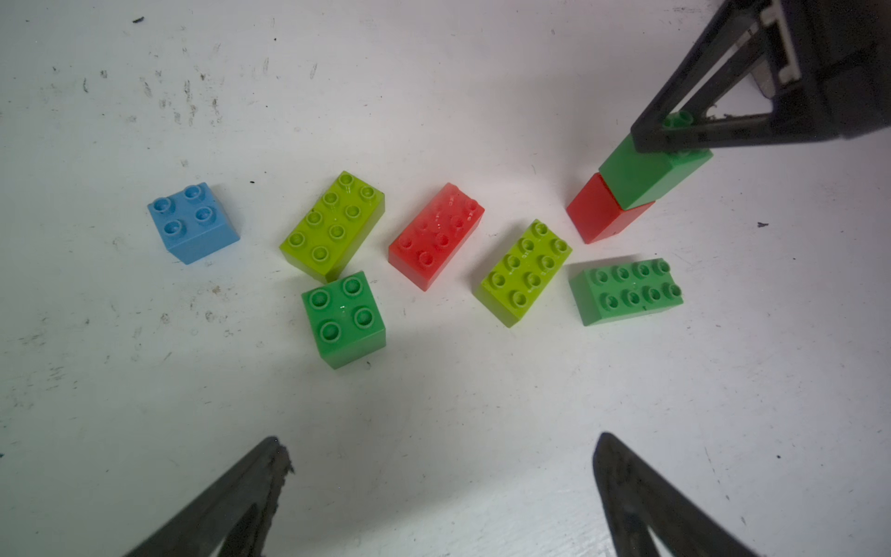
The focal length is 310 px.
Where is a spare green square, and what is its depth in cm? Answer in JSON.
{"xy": [345, 318], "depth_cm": 14.9}
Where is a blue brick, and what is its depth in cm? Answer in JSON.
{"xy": [193, 221], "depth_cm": 17.6}
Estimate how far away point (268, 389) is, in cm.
16.8
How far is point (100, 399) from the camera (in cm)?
15.5
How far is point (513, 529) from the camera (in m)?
0.161
